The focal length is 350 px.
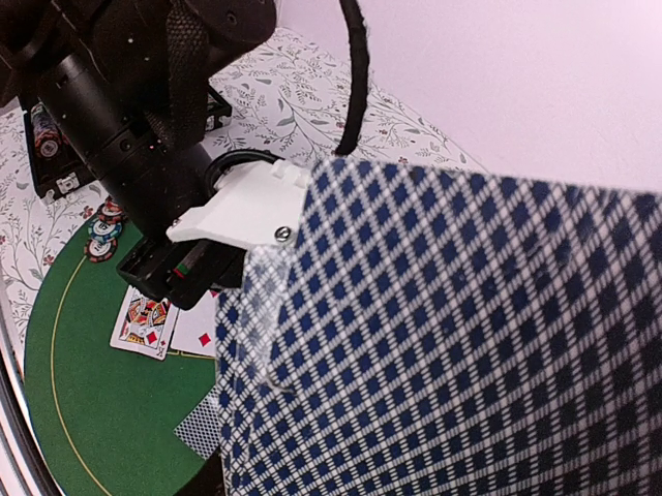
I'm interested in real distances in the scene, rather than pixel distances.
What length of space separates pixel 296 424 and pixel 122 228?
387 millimetres

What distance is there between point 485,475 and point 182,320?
325 millimetres

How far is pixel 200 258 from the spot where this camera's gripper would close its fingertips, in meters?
0.10

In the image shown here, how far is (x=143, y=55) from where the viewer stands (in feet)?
0.32

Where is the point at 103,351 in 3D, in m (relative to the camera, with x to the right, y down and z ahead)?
(-0.218, 0.101, 0.276)

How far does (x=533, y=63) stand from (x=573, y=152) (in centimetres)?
14.8

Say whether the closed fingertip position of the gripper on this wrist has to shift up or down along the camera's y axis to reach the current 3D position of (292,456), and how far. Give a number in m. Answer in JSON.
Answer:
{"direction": "up", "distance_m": 0.017}

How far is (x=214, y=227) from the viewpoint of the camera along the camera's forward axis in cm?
13.9

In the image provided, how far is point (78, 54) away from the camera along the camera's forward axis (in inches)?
4.42

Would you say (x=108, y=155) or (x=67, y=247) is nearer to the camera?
(x=108, y=155)

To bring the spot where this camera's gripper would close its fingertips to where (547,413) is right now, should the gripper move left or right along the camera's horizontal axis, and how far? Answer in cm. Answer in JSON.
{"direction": "right", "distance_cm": 2.4}

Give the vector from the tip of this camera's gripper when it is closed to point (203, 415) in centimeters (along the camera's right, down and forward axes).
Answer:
(-11.5, 9.7, 17.7)

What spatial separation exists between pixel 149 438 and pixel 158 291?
19.4 centimetres

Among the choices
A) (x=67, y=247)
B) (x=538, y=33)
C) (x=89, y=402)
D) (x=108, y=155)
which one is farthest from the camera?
(x=538, y=33)

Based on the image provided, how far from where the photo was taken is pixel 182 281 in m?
0.15

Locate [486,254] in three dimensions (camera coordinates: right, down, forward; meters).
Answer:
(0.018, 0.001, 0.039)

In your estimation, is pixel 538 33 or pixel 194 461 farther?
pixel 538 33

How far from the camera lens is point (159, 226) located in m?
0.16

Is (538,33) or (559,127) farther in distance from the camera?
(559,127)

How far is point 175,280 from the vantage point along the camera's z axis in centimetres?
15.0

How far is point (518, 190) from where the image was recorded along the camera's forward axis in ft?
0.12

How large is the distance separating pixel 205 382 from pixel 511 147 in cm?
55.1

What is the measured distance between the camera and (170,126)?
0.13 meters

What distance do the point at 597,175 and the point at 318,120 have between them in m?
0.45

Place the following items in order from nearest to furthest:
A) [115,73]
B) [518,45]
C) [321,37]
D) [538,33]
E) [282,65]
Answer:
[115,73]
[538,33]
[518,45]
[282,65]
[321,37]

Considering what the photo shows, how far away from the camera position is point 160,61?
9.9cm

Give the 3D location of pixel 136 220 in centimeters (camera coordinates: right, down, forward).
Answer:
(-10.1, -1.3, 16.0)
